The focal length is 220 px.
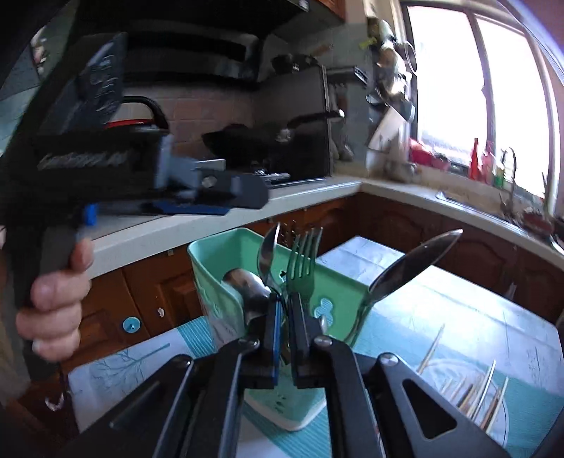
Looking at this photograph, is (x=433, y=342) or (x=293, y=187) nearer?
(x=433, y=342)

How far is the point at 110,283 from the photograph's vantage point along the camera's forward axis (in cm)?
27.4

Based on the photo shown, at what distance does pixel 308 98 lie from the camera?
699 millimetres

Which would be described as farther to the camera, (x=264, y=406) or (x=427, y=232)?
(x=427, y=232)

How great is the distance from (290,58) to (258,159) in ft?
2.109

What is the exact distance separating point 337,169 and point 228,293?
106.7 centimetres

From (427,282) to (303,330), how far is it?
0.399m

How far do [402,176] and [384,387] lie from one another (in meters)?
1.121

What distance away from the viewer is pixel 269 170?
2.350 feet

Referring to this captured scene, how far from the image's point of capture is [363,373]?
65 mm

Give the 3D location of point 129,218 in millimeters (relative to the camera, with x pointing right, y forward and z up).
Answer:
(-304, 353, 48)

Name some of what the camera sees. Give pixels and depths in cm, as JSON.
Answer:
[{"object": "big spoon", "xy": [412, 271], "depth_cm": 8.7}, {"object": "upright fork", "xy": [305, 261], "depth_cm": 13.4}, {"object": "small spoon", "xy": [269, 252], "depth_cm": 13.5}]

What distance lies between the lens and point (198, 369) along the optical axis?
0.067 metres

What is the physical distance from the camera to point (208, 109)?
0.796m

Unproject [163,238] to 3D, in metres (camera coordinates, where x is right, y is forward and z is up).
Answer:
(-0.198, 0.322, 0.006)

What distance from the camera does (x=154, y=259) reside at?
331 mm

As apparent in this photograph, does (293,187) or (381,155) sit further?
(381,155)

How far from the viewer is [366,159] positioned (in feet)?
3.081
